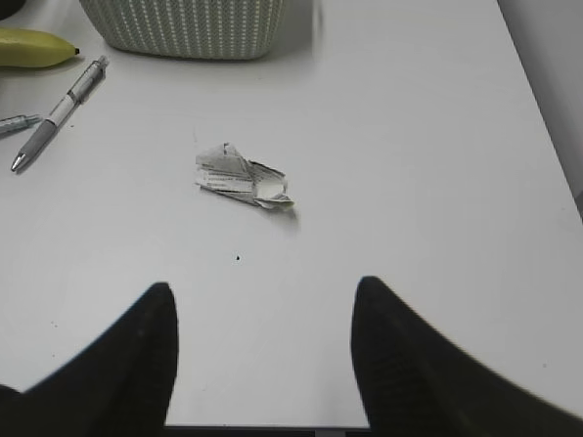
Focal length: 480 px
How far does the camera sit from the paper at 242,178, in cm? Round it. Don't use digits.
Answer:
Thirty-eight centimetres.
